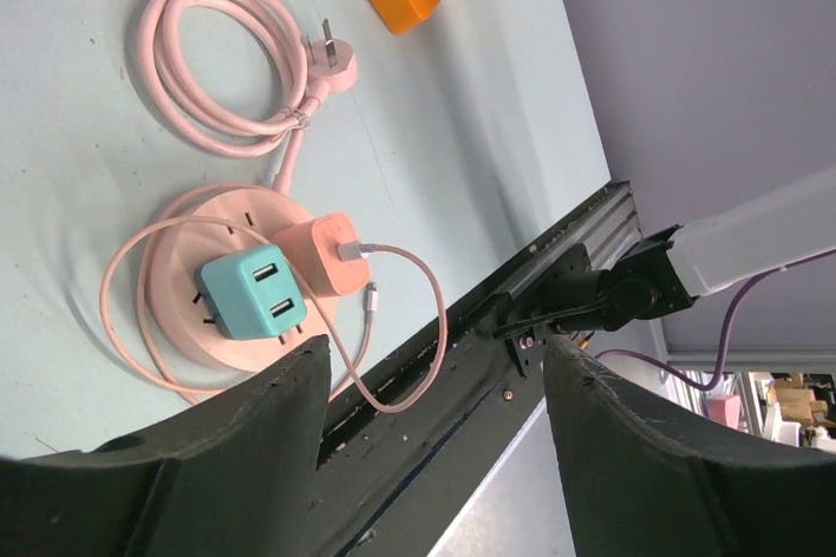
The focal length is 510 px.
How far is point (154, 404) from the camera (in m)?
0.257
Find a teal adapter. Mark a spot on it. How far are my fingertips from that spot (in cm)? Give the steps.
Where the fingertips would meet: at (436, 349), depth ≈ 14.9 cm
Teal adapter: at (248, 286), depth ≈ 22.5 cm
Forward = object depth - fingertip depth = 22.5 - 14.9 = 7.6 cm
Right of the fingertips ≈ -8.4 cm
Down from the fingertips ≈ -1.8 cm
Total distance = √(forward² + right² + down²) = √(7.6² + (-8.4)² + (-1.8)²) = 11.5 cm
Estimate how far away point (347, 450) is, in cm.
34.4
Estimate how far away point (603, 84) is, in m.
0.727
